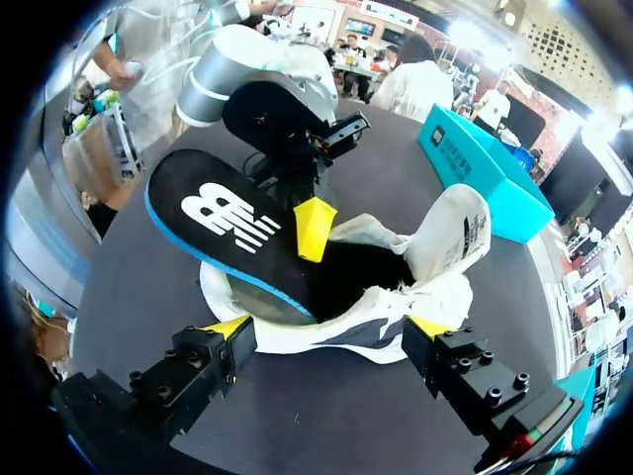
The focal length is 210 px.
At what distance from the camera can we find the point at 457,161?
37.5 centimetres

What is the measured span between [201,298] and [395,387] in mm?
235

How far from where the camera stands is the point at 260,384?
0.160 metres

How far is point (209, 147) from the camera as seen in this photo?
0.341 meters

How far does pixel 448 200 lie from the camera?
130 mm

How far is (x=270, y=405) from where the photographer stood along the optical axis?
0.150 meters

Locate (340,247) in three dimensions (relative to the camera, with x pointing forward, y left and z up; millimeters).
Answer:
(164, -8, -4)

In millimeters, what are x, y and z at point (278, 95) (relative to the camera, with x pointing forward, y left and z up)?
(128, 40, 114)

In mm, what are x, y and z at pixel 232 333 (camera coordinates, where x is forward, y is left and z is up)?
(81, 44, -41)

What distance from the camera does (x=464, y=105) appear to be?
273.9 cm

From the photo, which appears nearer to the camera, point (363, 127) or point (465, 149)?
point (363, 127)

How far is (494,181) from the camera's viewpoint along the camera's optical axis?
0.896 ft

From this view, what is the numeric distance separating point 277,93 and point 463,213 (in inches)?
6.28

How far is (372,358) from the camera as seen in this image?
0.598 ft

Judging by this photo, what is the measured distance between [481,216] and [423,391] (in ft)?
0.674

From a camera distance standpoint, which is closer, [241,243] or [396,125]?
[241,243]

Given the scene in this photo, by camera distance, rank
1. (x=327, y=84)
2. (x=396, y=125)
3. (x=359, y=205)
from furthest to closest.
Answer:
(x=396, y=125) → (x=359, y=205) → (x=327, y=84)

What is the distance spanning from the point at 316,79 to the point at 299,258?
20.5 centimetres

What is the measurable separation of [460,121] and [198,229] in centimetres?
71.6

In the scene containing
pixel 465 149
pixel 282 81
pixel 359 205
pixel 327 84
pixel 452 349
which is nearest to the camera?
pixel 452 349

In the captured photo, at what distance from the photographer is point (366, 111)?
2.006 ft

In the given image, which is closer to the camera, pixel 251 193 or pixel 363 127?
pixel 251 193

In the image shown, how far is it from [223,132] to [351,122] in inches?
15.29
